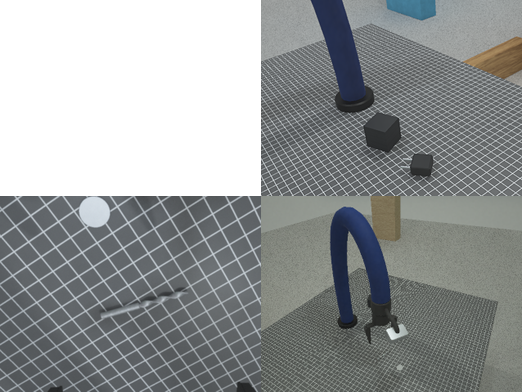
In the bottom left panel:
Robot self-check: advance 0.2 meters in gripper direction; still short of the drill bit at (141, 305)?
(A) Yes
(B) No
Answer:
(B) No
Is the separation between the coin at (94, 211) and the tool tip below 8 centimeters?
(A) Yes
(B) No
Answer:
(B) No
